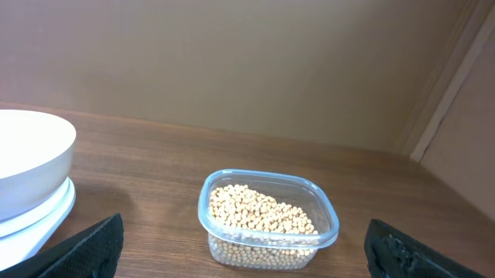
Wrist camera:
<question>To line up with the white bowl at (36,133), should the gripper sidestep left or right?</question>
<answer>left</answer>
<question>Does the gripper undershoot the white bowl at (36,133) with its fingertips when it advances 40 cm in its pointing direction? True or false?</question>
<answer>false</answer>
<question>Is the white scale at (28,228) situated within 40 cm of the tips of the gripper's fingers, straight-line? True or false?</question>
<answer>true</answer>
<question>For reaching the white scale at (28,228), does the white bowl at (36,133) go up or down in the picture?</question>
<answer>down</answer>
